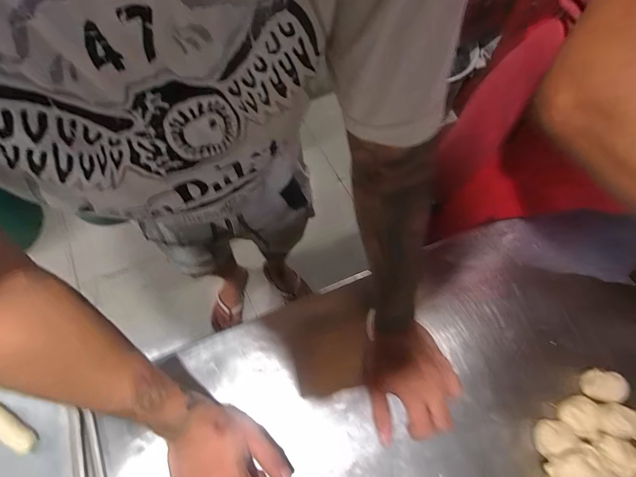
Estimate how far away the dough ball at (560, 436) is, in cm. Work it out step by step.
Edges: (533, 440), (580, 440)
Actual size ~ 5.8 cm
Size in pixels = 580 - 533 = 47 px
Focal length ~ 320 px
Distance = focal length * actual size / size in pixels = 320 * 5.8 / 47 = 39.5 cm
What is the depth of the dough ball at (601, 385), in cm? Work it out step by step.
Edges: (578, 381), (630, 391)
Actual size ~ 6.9 cm
Size in pixels = sqrt((630 - 578)**2 + (391 - 381)**2) = 53 px
Distance = focal length * actual size / size in pixels = 320 * 6.9 / 53 = 41.7 cm
